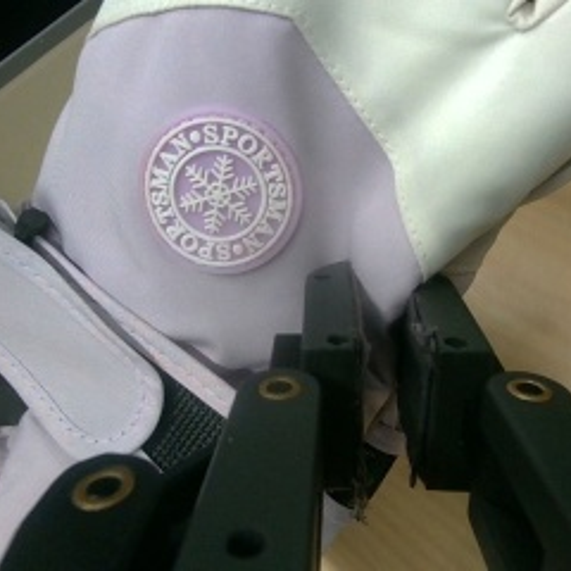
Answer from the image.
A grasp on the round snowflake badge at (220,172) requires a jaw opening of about 2.8 centimetres.
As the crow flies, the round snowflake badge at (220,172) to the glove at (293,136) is 1.5 centimetres.
